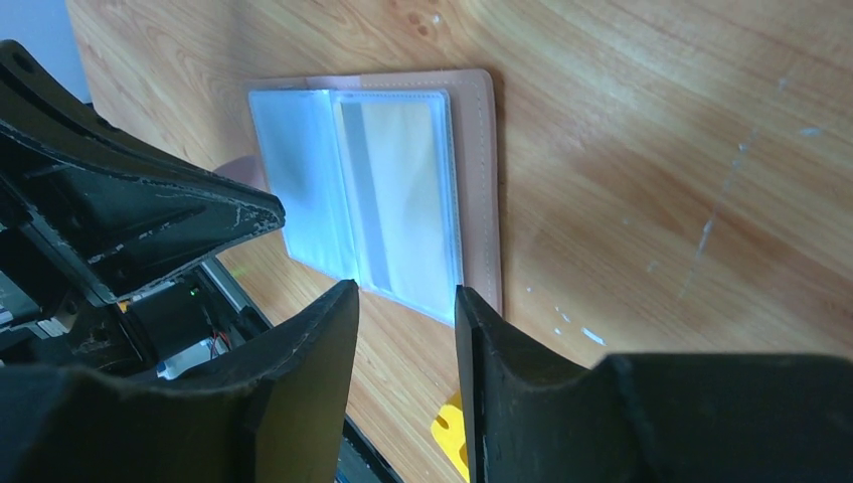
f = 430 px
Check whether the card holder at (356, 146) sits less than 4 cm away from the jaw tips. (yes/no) no
